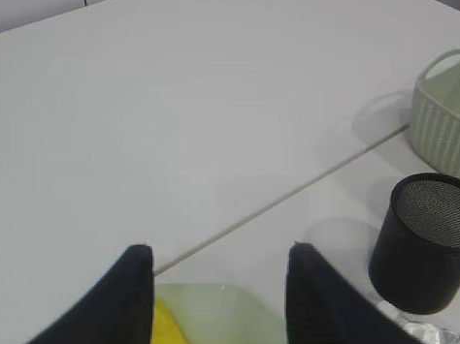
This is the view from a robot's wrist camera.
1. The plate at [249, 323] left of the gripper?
No.
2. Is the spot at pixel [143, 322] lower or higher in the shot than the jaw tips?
Lower.
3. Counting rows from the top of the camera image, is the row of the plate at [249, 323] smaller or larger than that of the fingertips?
Larger.
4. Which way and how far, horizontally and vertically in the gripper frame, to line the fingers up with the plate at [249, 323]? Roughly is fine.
0.03 metres to the right; 0.20 metres down.
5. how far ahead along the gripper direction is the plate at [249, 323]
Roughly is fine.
0.22 metres.
